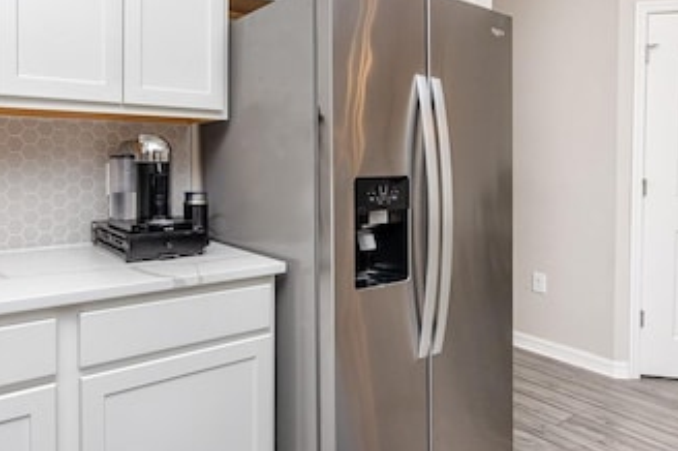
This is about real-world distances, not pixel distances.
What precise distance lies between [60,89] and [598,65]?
10.0 ft

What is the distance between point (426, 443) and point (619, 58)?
254 cm

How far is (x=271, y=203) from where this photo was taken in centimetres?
169

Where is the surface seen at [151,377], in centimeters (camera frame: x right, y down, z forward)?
(-50, 40, 139)

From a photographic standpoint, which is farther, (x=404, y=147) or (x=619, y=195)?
(x=619, y=195)

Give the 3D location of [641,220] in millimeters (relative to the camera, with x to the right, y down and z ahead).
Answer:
(1667, -57, 3315)

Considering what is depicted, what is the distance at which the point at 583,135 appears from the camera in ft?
11.3

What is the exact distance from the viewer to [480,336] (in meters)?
2.02

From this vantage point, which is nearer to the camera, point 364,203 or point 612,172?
point 364,203

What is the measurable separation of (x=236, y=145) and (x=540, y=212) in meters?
2.45

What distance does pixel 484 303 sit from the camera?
202cm

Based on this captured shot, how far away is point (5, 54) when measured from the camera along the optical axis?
1294mm

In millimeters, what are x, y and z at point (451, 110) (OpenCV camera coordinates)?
(355, -386, 1790)

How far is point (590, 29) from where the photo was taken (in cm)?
334

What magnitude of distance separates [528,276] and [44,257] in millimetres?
3048

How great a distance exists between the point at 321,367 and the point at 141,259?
2.03ft

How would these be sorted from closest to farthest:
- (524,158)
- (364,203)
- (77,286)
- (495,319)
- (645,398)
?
(77,286) < (364,203) < (495,319) < (645,398) < (524,158)

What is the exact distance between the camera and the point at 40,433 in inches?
48.2

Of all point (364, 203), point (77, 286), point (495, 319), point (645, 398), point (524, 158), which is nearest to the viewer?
point (77, 286)

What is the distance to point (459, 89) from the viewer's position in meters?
1.81

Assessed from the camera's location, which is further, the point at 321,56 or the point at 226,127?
the point at 226,127

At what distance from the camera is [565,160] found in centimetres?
353

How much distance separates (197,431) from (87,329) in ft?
1.50
